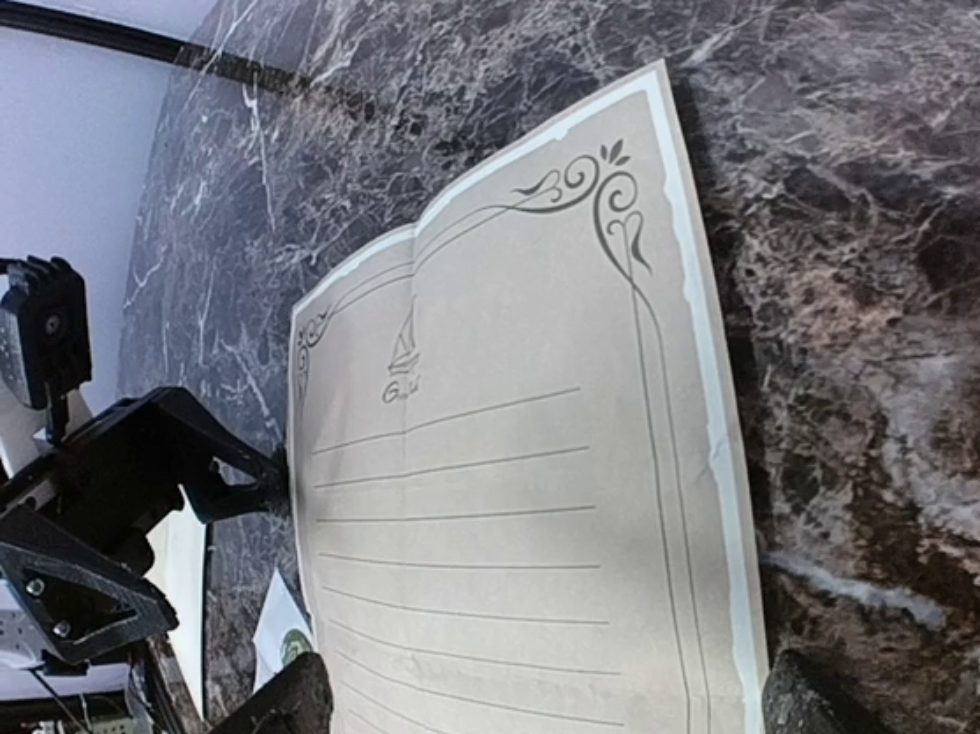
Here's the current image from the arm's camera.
* **fingertip approach distance the paper located at (x=521, y=500):** 0.050 meters.
* **the paper located at (x=521, y=500) in-plane fingertip correction:** 0.006 meters left / 0.004 meters up.
